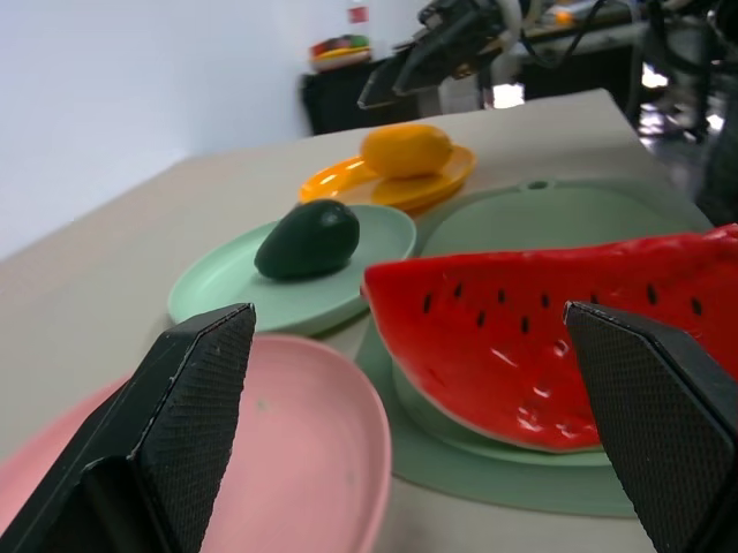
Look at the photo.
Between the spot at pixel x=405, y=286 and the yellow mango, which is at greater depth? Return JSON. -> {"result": "yellow mango"}
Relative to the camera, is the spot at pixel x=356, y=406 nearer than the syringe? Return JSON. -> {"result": null}
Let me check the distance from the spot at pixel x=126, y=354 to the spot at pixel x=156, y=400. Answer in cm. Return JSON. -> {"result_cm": 29}
